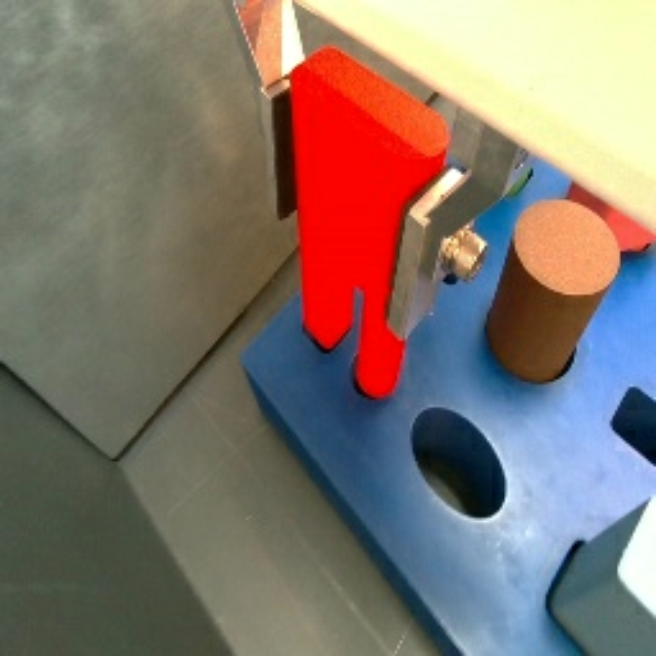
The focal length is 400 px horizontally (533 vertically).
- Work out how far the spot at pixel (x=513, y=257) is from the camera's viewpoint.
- Approx. 16.7 centimeters.
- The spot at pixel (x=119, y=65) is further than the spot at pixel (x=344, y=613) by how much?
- Approx. 4.4 centimeters.
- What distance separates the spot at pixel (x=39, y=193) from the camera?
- Approx. 22.9 centimeters.
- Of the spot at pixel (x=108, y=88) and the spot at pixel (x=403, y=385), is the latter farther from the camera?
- No.
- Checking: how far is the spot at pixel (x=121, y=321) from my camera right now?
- Approx. 25.0 centimeters.
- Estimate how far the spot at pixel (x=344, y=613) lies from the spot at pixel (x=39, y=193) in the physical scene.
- Approx. 24.3 centimeters.
